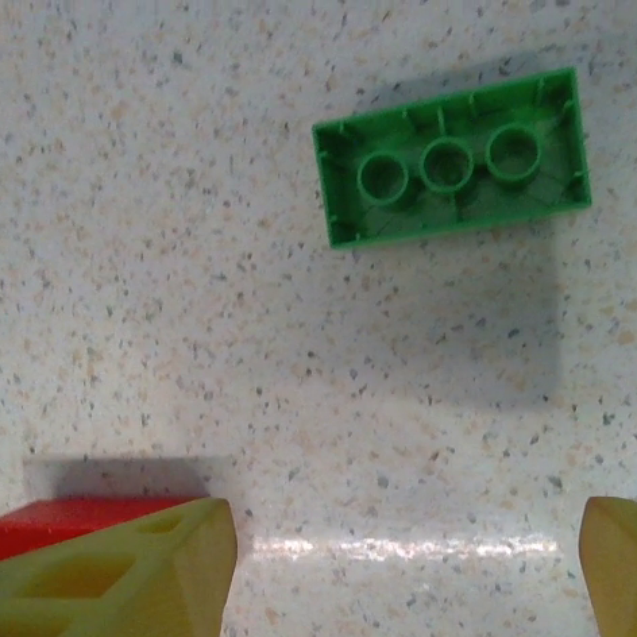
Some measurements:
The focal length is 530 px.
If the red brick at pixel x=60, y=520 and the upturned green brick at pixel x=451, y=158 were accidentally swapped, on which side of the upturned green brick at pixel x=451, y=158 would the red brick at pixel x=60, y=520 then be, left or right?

right

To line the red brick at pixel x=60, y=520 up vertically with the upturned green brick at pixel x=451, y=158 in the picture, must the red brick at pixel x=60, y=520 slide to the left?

no

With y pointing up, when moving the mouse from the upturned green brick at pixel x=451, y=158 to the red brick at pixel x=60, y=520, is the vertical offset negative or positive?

negative

